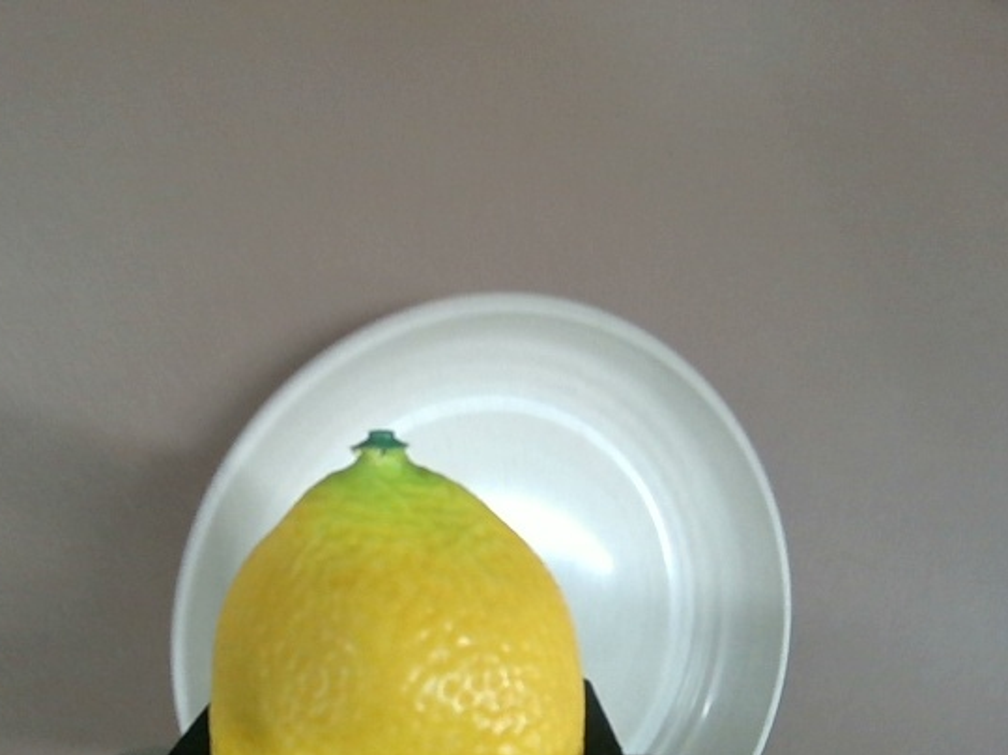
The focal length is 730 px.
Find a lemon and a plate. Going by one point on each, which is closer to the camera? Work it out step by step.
Lemon: pixel (399, 692), depth ≈ 9.9 cm
Plate: pixel (539, 400), depth ≈ 23.5 cm
Compare the depths: 9.9 < 23.5
Closer: lemon
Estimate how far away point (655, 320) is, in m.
0.264
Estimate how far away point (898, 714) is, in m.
0.297
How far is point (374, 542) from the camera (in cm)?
10.7
